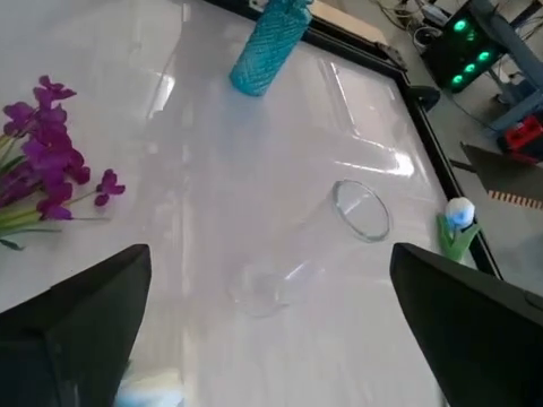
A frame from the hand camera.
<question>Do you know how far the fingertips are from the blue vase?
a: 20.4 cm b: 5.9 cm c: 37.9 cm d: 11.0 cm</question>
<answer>c</answer>
